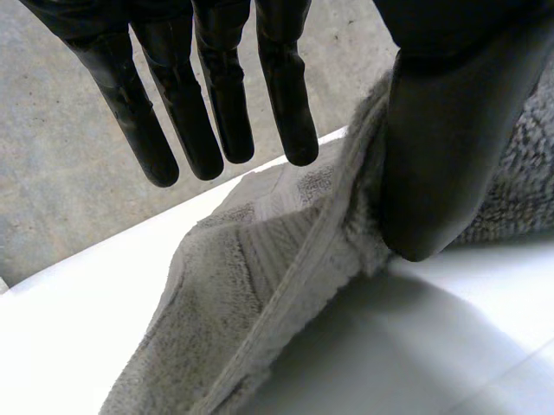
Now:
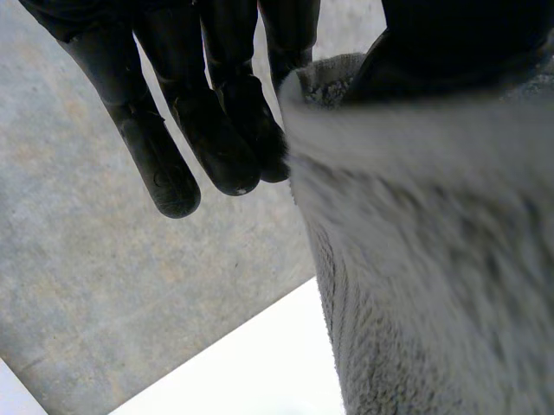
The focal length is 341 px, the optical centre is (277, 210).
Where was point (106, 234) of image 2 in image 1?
[49, 76]
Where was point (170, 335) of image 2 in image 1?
[116, 196]
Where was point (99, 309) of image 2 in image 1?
[40, 157]
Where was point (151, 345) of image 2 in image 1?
[96, 204]
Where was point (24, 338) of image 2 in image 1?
out of view
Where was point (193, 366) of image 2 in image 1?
[136, 228]
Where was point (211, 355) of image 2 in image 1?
[155, 219]
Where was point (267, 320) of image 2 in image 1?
[217, 190]
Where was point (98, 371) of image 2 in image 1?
[38, 221]
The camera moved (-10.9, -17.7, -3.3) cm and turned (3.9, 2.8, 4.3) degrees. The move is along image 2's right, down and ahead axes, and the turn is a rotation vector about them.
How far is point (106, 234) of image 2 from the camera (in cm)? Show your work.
Match in image 1: (49, 76)
Lens distortion: small
With the camera's turn undone = (49, 76) rotated by (-3.9, -2.8, -4.3) degrees = (21, 116)
Shift in y = 116 - 234 = -118 px
Pixels from centre = 116 - 210 = -94 px
Depth = (focal length * move down - pixels from centre * move ahead) / shift = (341 * (-17.7) - (-94) * (-3.3)) / (-118) = (-6035.7 - 310.2) / (-118) = -6345.9 / (-118) = 53.8 cm
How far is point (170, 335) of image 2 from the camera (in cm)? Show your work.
Match in image 1: (116, 196)
Lens distortion: small
With the camera's turn undone = (116, 196) rotated by (-3.9, -2.8, -4.3) degrees = (95, 232)
Shift in y = 232 - 335 = -103 px
Pixels from centre = 232 - 210 = 22 px
Depth = (focal length * move down - pixels from centre * move ahead) / shift = (341 * (-17.7) - 22 * (-3.3)) / (-103) = (-6035.7 - (-72.6)) / (-103) = -5963.1 / (-103) = 57.9 cm
